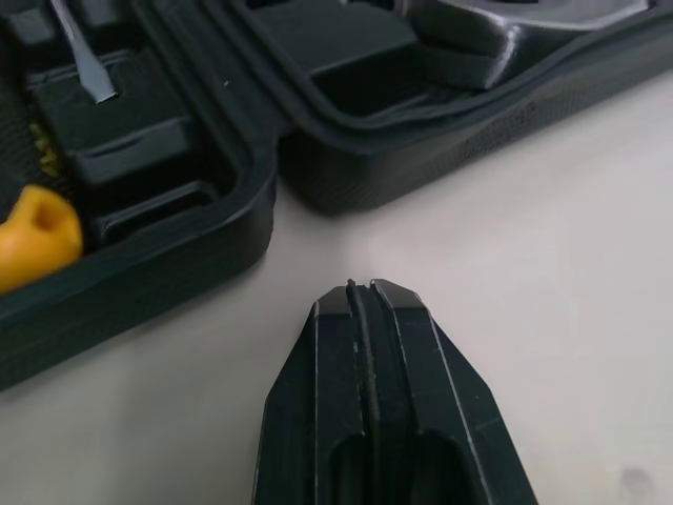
> Which is closer to where the photo was taken from, the spot at (577, 140) or the spot at (272, 109)?
the spot at (272, 109)
> Say how far the spot at (29, 241) is from the spot at (497, 315). Round it. Spell it out.
ten centimetres
> Checking: how far is the spot at (497, 315) from my camera right now? Round it. Spell it out.
ten centimetres
> Do you think the spot at (490, 316) or the spot at (372, 345) is closer to the camera?
the spot at (372, 345)
